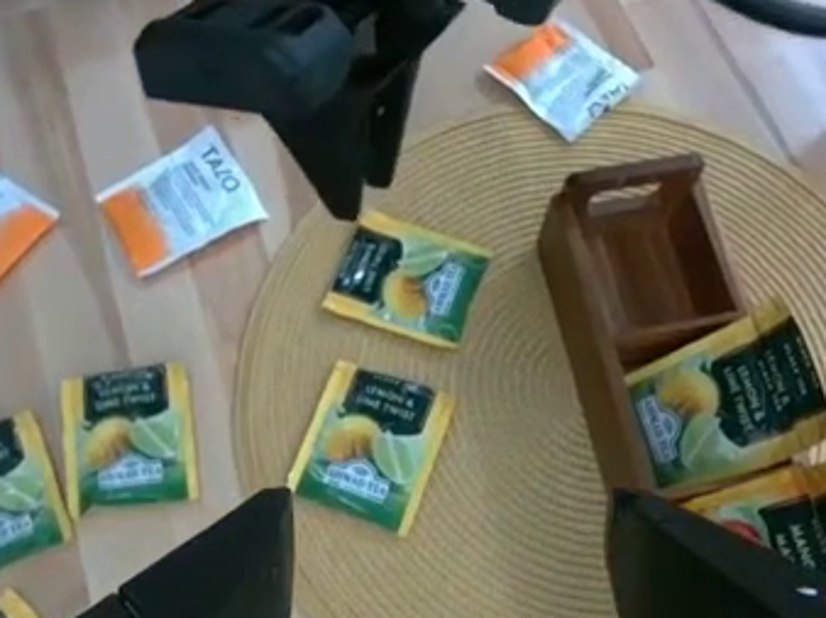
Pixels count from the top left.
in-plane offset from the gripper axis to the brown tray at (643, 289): 124 mm right / 42 mm down
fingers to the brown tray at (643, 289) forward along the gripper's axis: 323 mm
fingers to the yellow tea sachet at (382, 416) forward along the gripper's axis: 281 mm
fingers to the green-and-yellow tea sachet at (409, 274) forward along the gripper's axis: 335 mm
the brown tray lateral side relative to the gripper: right
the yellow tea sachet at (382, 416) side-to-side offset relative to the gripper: 16 mm left
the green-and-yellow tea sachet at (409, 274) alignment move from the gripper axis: 2 mm left / 36 mm down
